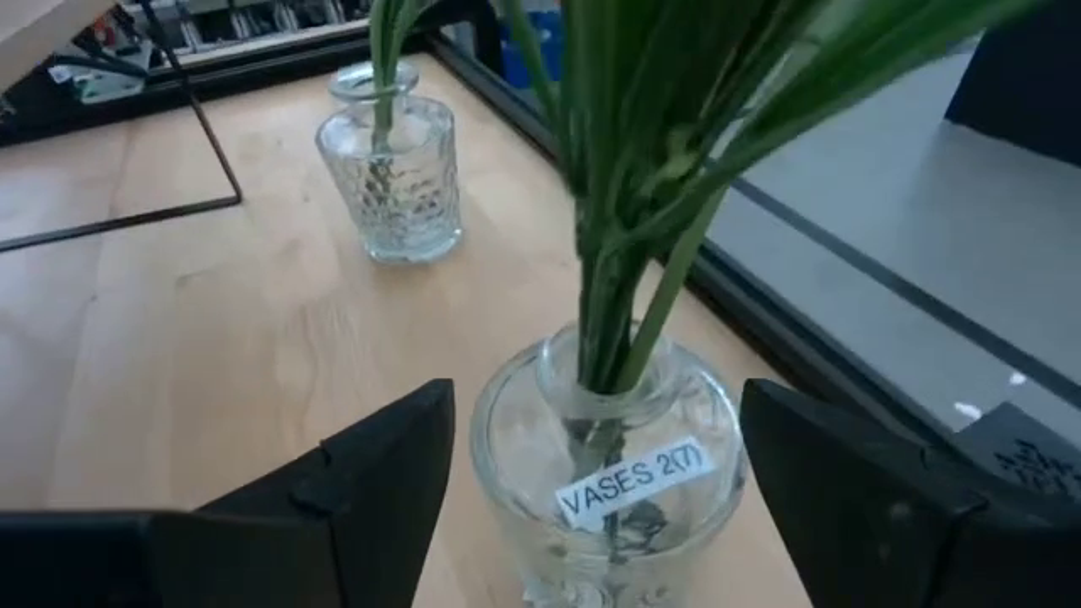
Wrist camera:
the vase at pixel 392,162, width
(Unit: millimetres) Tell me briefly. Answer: The estimated width of the vase at pixel 392,162 is 67 mm.
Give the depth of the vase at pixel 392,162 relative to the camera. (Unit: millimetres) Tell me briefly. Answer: Looking through the camera, the vase at pixel 392,162 is about 286 mm away.
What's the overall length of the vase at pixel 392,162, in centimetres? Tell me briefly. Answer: Along its longest axis, the vase at pixel 392,162 measures 9.8 cm.
